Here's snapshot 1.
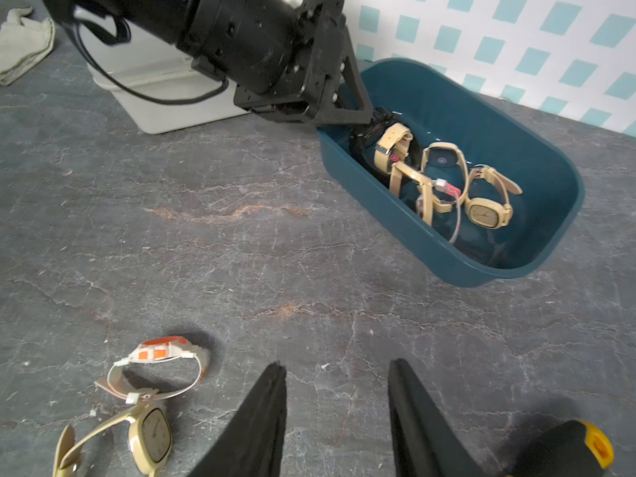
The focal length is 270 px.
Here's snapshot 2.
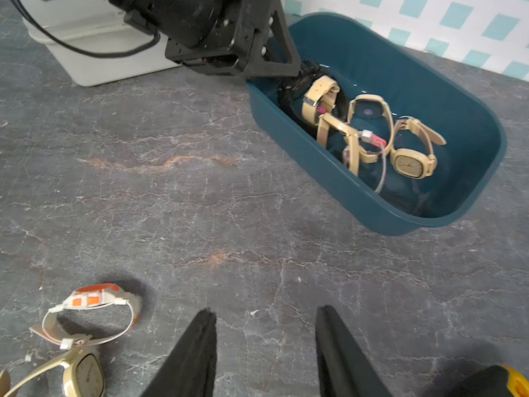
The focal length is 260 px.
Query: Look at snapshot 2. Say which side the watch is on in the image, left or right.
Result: left
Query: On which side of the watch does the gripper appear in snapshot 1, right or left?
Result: right
